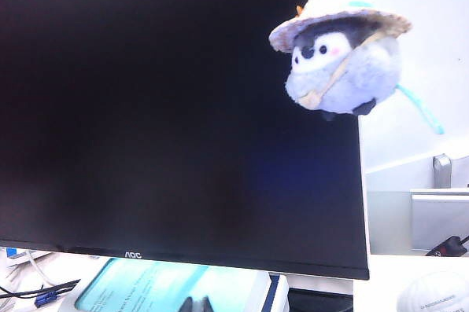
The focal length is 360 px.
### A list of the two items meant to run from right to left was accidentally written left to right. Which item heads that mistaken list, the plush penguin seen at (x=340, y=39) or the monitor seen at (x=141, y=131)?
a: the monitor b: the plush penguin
a

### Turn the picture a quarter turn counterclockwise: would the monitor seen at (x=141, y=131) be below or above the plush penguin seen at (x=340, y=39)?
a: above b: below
b

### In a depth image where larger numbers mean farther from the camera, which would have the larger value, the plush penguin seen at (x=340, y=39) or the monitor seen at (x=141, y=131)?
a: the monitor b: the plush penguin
a

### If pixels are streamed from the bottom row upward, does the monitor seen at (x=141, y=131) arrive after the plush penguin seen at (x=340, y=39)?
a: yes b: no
b

